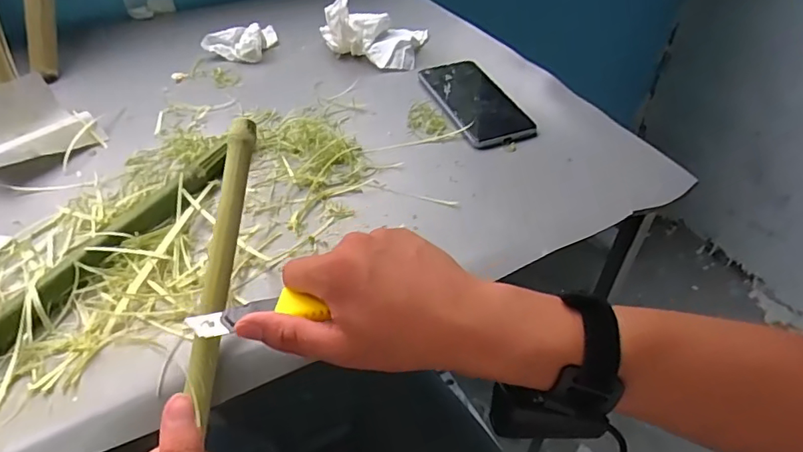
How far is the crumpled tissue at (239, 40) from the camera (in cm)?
69.9
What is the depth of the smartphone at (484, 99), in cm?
59.9
